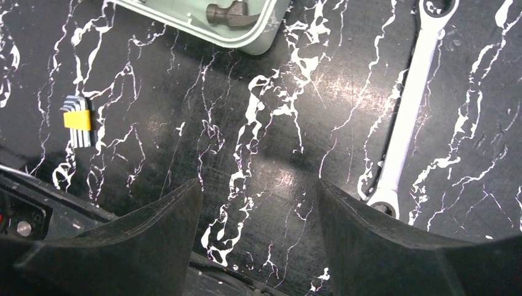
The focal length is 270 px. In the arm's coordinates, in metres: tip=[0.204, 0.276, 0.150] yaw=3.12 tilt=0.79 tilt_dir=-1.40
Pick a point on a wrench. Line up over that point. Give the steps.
Wrench: at (383, 197)
Where the gripper would land: (277, 154)
Error right in the image ≈ 0.105 m
Error up in the image ≈ -0.041 m
Image right, in the arm's axes = (cos(yaw), sin(yaw)) = (cos(3.12), sin(3.12)) = (-1.000, 0.022)
Image up, in the arm's axes = (-sin(yaw), cos(yaw)) = (-0.022, -1.000)
Move = error right × image right + error up × image up = 0.105 × (-1.000, 0.022) + (-0.041) × (-0.022, -1.000) = (-0.104, 0.043) m
New position = tip + move = (0.204, 0.276) + (-0.104, 0.043) = (0.100, 0.319) m
Distance to move = √((-0.104)² + 0.043²) = 0.113 m
Lined up before the move (within 0.02 m)? 0.113 ≥ 0.02, so no
